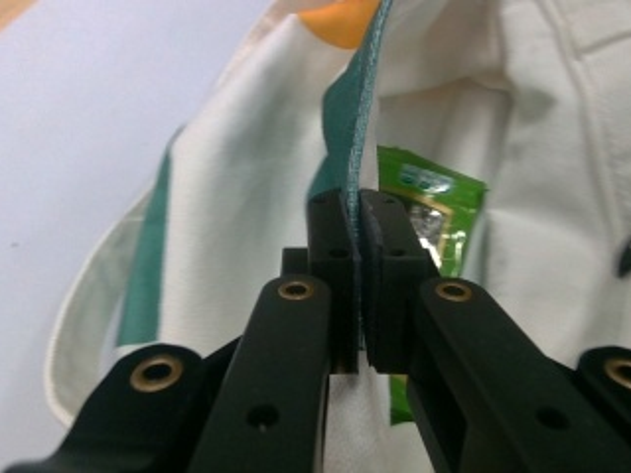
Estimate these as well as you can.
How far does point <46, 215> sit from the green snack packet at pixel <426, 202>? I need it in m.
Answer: ~0.21m
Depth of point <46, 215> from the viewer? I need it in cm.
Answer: Its depth is about 24cm.
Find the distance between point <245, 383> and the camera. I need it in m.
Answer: 0.06m, roughly.
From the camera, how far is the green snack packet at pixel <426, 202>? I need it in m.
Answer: Depth: 0.23m.
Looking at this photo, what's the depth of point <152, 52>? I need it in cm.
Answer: About 30cm.
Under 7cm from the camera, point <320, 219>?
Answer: No.
